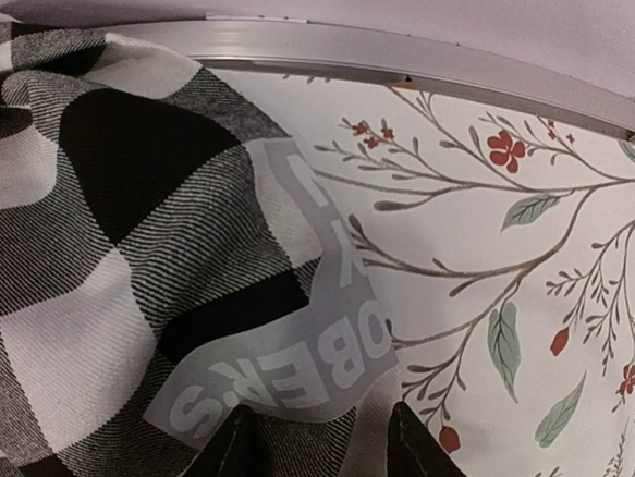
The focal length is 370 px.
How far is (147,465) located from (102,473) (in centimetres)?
1.3

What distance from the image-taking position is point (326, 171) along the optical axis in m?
0.11

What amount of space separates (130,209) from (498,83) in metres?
0.14

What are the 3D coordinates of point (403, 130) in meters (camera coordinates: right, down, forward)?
(0.028, -0.035, 0.115)

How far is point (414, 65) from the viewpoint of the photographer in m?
0.13

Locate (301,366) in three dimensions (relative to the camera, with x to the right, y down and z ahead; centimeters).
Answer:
(-0.4, 3.3, 9.2)

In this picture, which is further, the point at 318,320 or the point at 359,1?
the point at 359,1

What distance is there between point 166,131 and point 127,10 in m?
0.09

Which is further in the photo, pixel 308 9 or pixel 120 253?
pixel 308 9

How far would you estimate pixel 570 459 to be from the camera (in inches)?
4.04

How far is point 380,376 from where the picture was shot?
0.323ft

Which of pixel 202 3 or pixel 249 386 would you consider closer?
pixel 249 386

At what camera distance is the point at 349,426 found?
0.307ft

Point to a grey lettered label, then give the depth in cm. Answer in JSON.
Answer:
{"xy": [292, 374], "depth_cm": 9.1}

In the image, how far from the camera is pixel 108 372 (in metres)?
0.07

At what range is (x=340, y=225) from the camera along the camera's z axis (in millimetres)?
103

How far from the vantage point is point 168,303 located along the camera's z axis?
0.08 meters

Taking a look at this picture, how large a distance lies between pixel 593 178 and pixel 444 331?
91mm
